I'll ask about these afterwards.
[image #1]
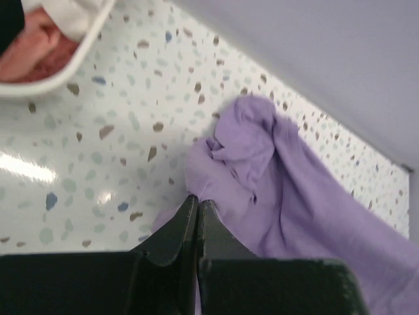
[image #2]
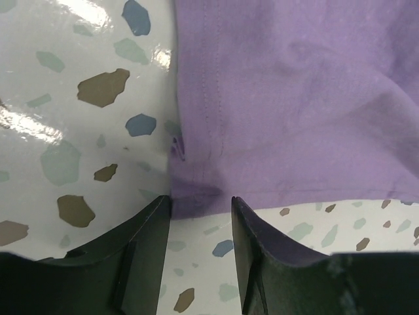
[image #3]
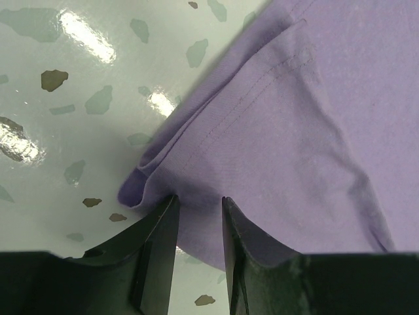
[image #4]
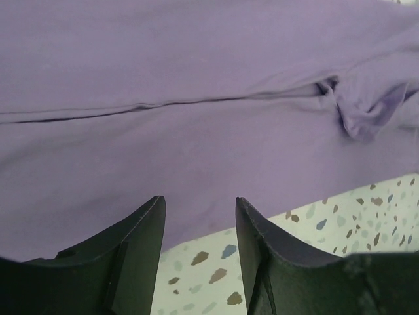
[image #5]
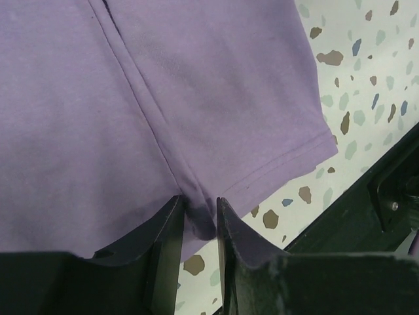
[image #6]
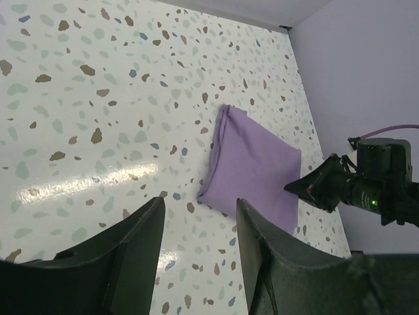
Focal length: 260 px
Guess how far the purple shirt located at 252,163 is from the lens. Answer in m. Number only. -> 0.553
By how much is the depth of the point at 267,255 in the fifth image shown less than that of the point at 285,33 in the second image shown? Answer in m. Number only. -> 0.072
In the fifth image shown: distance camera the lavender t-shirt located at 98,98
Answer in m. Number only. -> 0.132
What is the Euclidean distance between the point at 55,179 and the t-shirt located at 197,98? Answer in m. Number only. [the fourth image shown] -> 0.129
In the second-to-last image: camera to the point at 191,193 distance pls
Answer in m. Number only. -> 0.162
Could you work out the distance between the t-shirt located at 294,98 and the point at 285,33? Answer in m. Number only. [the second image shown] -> 0.037
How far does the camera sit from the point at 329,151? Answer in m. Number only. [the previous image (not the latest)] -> 0.208
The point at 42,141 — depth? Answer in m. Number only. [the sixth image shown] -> 0.325
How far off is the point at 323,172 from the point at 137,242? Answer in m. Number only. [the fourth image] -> 0.274
